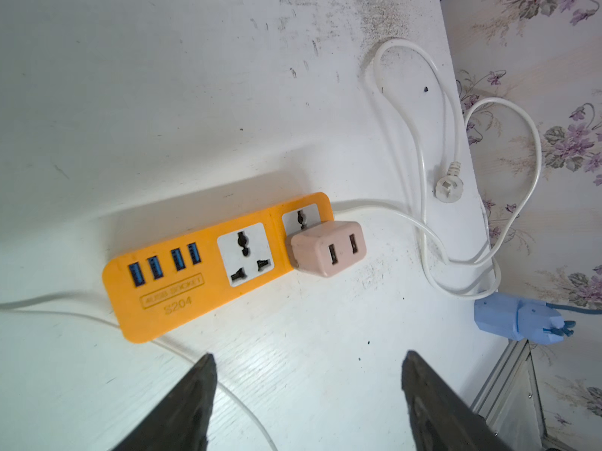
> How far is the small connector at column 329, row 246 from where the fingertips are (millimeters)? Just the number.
77
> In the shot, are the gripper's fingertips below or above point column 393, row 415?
above
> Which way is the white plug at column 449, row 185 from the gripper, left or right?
right
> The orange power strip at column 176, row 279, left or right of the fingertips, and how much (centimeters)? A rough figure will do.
8 to the left
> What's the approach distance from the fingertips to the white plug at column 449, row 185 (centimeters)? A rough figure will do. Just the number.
26
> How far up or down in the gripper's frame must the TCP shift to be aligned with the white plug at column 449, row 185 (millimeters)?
24 down
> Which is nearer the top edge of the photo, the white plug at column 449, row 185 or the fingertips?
the white plug at column 449, row 185
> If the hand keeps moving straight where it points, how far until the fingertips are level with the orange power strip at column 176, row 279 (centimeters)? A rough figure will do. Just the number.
6
